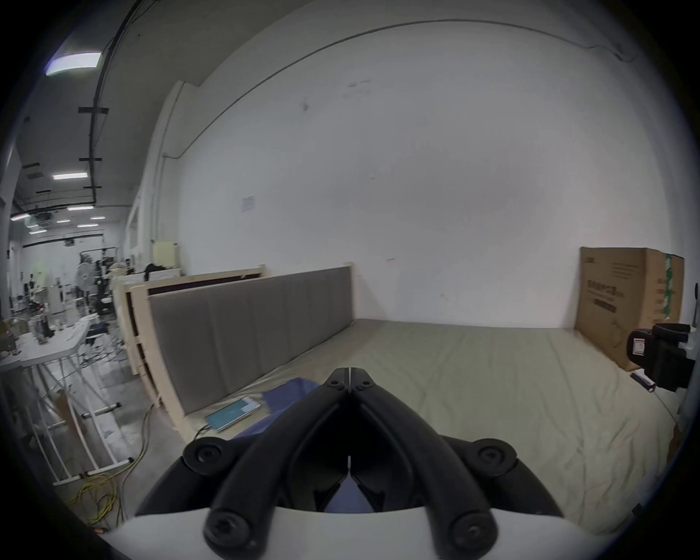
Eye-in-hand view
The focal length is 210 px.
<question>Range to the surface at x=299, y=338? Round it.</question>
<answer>0.9 meters.</answer>
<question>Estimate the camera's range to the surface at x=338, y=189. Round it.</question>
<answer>Around 1.4 meters.</answer>
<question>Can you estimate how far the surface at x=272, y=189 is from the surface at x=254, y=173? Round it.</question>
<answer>They're about 0.4 meters apart.</answer>
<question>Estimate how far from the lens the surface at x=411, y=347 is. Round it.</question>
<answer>0.9 meters or so.</answer>
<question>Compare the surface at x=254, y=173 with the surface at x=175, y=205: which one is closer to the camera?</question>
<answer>The surface at x=254, y=173 is the nearer one.</answer>
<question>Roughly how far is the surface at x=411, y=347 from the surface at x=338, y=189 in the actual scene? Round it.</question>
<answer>Looks like 1.1 meters.</answer>
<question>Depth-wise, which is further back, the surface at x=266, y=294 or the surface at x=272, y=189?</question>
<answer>My answer is the surface at x=272, y=189.</answer>
